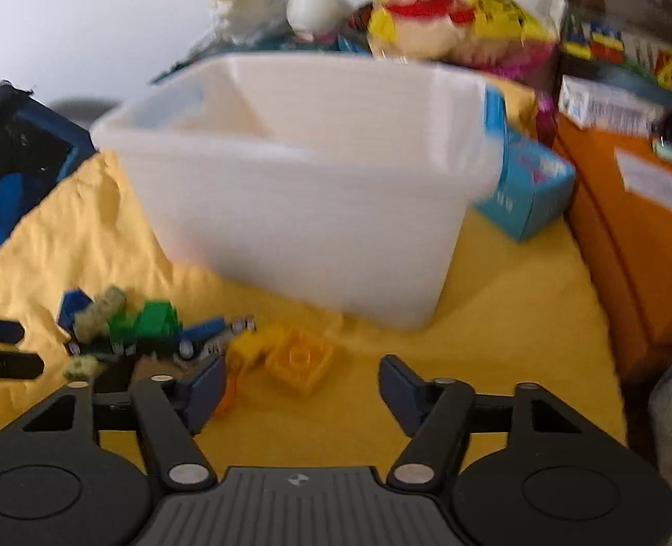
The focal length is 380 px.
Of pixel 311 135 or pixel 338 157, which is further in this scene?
pixel 311 135

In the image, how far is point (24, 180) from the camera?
1.735 ft

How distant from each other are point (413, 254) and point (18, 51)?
1262mm

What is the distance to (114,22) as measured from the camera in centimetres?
65.2

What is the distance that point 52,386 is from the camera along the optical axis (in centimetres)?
22.7

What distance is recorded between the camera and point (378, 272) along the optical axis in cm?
23.1

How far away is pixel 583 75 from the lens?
398 mm

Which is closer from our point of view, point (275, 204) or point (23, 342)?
point (275, 204)

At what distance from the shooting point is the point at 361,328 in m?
0.267

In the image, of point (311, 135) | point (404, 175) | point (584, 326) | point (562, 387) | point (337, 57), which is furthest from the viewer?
point (311, 135)

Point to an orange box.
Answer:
(649, 235)

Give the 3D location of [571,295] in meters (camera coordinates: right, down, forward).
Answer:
(0.195, 0.019, 0.273)

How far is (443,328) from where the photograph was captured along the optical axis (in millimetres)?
263

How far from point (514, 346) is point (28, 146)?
1.173 metres

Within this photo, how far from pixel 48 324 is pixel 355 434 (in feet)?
0.889

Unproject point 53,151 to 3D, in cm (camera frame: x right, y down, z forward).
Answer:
(-74.3, -32.8, 77.7)

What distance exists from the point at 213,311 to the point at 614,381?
1.012ft

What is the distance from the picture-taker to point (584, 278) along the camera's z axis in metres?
0.285

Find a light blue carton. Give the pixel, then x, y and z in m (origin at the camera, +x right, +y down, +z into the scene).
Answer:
(530, 189), at (0.171, -0.072, 0.298)
